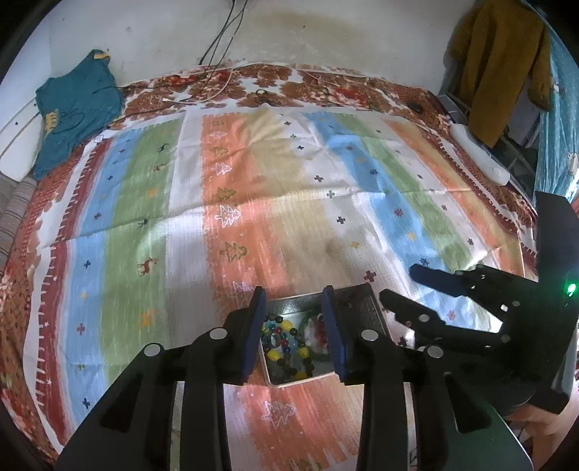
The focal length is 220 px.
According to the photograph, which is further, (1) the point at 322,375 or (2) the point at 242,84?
(2) the point at 242,84

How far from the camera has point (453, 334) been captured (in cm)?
10.0

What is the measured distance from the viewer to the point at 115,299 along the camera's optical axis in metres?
0.238

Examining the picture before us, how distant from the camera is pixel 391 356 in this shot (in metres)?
0.062

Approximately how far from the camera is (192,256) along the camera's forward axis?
301 mm

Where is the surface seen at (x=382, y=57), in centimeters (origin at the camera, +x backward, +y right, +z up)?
(-78.0, 45.0, 91.8)

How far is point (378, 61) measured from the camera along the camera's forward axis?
798 mm

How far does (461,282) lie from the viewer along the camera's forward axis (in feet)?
0.460

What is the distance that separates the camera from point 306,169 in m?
0.454

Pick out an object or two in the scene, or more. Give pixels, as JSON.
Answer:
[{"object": "teal shirt", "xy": [78, 105]}]

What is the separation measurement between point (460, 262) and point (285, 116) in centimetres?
59.8

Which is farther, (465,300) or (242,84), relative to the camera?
(242,84)

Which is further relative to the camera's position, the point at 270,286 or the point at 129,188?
the point at 129,188

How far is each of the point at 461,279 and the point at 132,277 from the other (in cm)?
39.6

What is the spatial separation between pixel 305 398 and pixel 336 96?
0.944m

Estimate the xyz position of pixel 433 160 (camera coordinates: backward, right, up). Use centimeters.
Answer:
(-62.8, 48.6, 27.2)

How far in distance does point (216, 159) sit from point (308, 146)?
221mm

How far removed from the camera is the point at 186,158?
423mm
